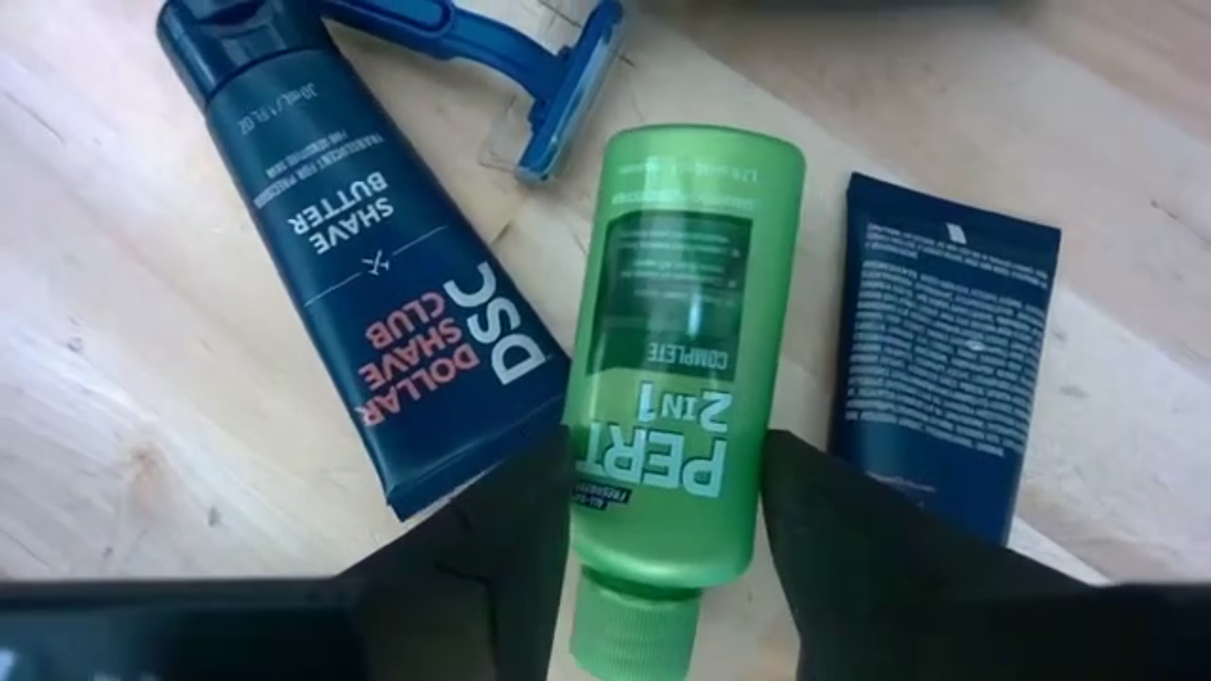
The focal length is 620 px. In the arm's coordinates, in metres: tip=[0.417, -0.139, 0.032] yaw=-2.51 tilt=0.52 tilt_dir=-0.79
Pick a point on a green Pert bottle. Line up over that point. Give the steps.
Green Pert bottle: pixel (672, 360)
Where the gripper would land: (667, 453)
Error right in the picture ~ 0.001 m
Error up in the picture ~ 0.014 m
Picture right, in the arm's axes = (cos(yaw), sin(yaw)) = (cos(-2.51), sin(-2.51)) = (-0.807, -0.590)
Picture up, in the arm's axes = (-sin(yaw), cos(yaw)) = (0.590, -0.807)
Move = error right * picture right + error up * picture up = 0.001 * (-0.807, -0.590) + 0.014 * (0.590, -0.807) = (0.007, -0.012) m
New position = tip + move = (0.417, -0.139) + (0.007, -0.012) = (0.424, -0.151) m
Length of the move = sqrt(0.007**2 + (-0.012)**2) = 0.014 m
Lined up before the move (within 0.02 m)? 0.014 < 0.02, so yes
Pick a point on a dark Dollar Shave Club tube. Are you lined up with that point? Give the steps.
Dark Dollar Shave Club tube: pixel (360, 246)
Where the gripper would land: (667, 453)
Error right in the picture ~ -0.053 m
Error up in the picture ~ 0.035 m
Picture right, in the arm's axes = (cos(yaw), sin(yaw)) = (cos(-2.51), sin(-2.51)) = (-0.807, -0.590)
Picture up, in the arm's axes = (-sin(yaw), cos(yaw)) = (0.590, -0.807)
Move = error right * picture right + error up * picture up = -0.053 * (-0.807, -0.590) + 0.035 * (0.590, -0.807) = (0.063, 0.003) m
New position = tip + move = (0.417, -0.139) + (0.063, 0.003) = (0.480, -0.136) m
Length of the move = sqrt(0.063**2 + 0.003**2) = 0.063 m
Lined up (within 0.02 m)? 0.063 >= 0.02, so no
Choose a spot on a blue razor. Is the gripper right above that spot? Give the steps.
Blue razor: pixel (549, 67)
Where the gripper would land: (667, 453)
Error right in the picture ~ -0.021 m
Error up in the picture ~ 0.074 m
Picture right, in the arm's axes = (cos(yaw), sin(yaw)) = (cos(-2.51), sin(-2.51)) = (-0.807, -0.590)
Picture up, in the arm's axes = (-sin(yaw), cos(yaw)) = (0.590, -0.807)
Move = error right * picture right + error up * picture up = -0.021 * (-0.807, -0.590) + 0.074 * (0.590, -0.807) = (0.061, -0.047) m
New position = tip + move = (0.417, -0.139) + (0.061, -0.047) = (0.478, -0.186) m
Length of the move = sqrt(0.061**2 + (-0.047)**2) = 0.077 m
Lined up (within 0.02 m)? 0.077 >= 0.02, so no
